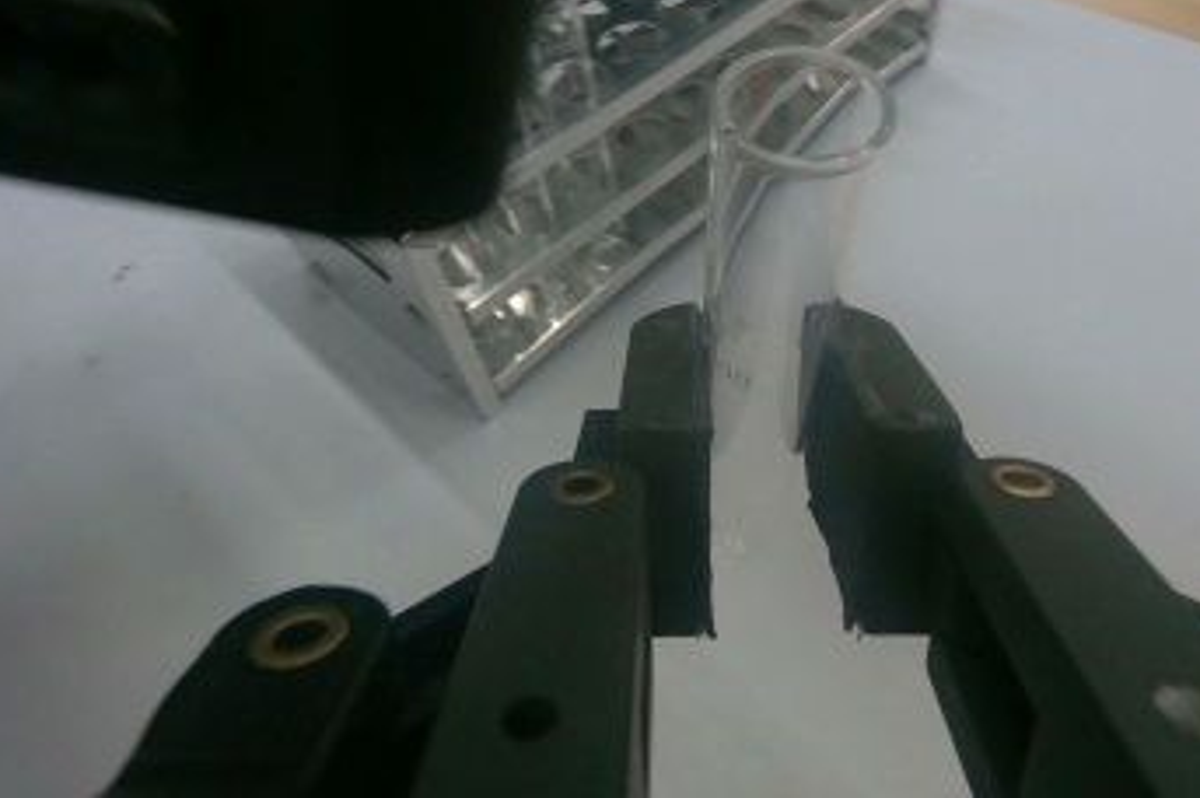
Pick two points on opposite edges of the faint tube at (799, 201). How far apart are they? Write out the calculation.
Physical span ≈ 4.7 cm
Edges: (791, 445), (805, 46)
Span in the image = sqrt((805 - 791)^2 + (445 - 46)^2) = 399 px
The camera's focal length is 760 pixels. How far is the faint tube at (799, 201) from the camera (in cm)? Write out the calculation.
Distance = focal length * physical span / span in the image = 760 * 4.7 / 399 = 9.0 cm
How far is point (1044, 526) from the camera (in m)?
0.067
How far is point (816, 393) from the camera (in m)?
0.095
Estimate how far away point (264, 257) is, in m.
0.268
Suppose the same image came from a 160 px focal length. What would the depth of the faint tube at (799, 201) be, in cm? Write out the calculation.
Distance = focal length * physical span / span in the image = 160 * 4.7 / 399 = 1.9 cm
